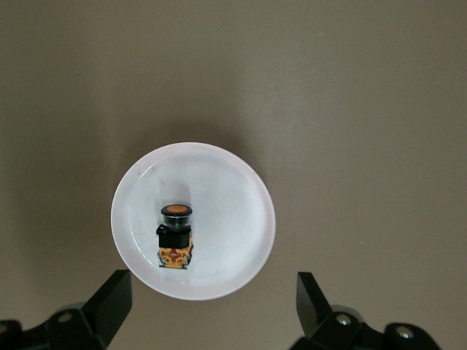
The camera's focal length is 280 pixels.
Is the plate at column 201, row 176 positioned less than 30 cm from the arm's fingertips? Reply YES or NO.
YES

